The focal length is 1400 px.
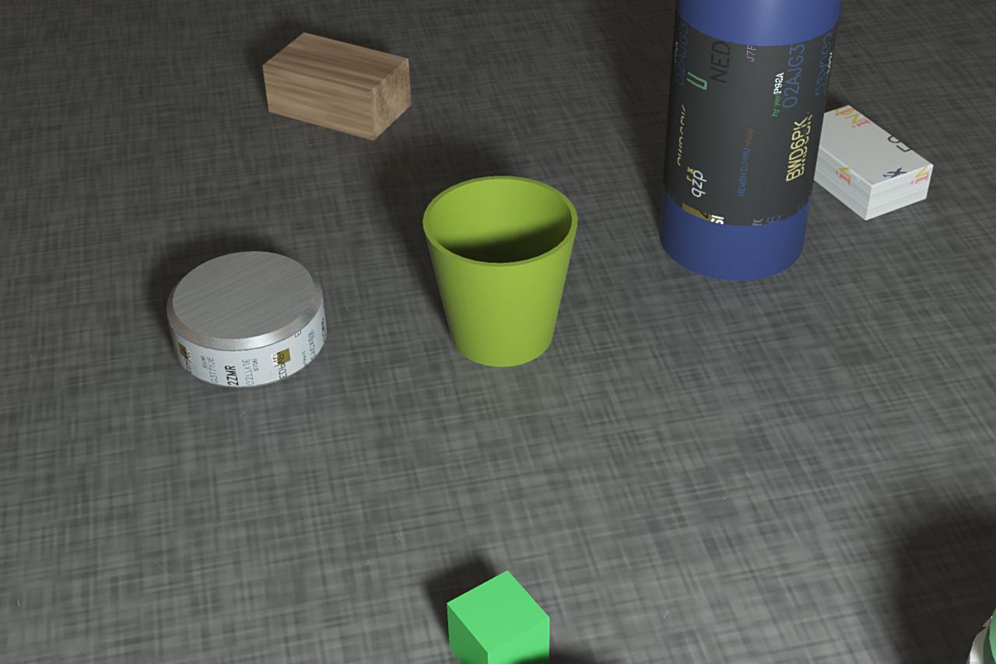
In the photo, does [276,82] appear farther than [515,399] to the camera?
Yes

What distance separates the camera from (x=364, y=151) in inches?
36.96

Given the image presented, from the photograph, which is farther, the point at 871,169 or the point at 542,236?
the point at 871,169

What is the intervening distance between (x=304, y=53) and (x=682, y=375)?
378mm

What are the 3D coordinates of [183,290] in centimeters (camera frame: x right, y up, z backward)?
(-17.3, 2.3, -77.1)

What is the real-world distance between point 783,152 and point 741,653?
28.8 cm

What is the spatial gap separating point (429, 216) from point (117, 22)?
18.17 inches

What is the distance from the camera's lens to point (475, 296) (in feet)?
2.400

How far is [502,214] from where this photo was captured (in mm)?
782

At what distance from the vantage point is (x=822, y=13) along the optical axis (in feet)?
2.377

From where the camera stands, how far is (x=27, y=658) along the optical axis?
62.6 centimetres

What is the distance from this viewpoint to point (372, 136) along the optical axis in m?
0.946

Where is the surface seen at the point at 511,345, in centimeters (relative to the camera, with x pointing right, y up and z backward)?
(0.7, -0.7, -75.8)

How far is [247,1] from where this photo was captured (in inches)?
43.57

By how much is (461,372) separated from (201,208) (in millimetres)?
232

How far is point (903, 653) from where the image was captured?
24.47 inches

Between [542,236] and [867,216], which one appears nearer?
[542,236]
